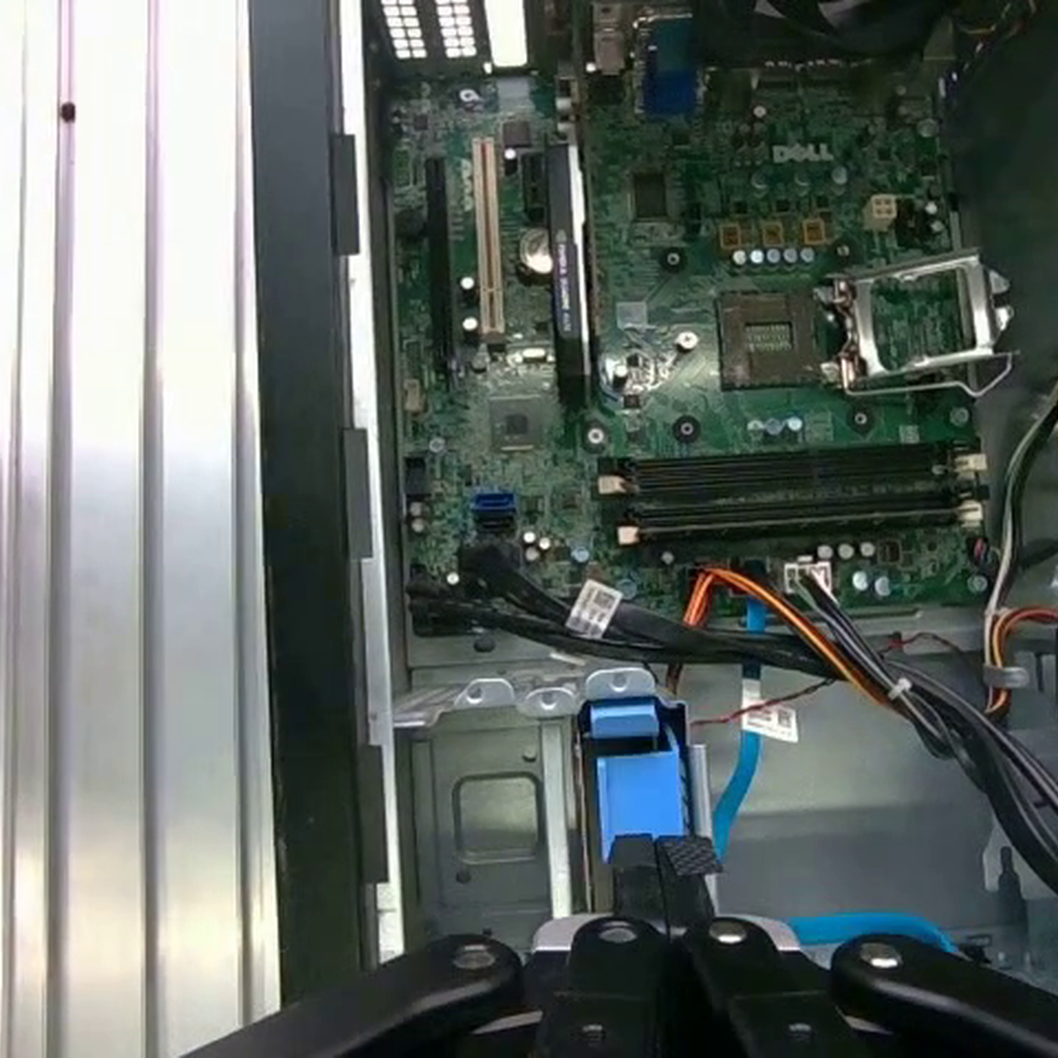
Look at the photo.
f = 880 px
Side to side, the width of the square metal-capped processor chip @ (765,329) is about 4.0 centimetres.
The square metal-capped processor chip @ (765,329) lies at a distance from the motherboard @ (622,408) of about 7.2 centimetres.
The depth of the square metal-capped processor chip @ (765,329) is 38.1 centimetres.
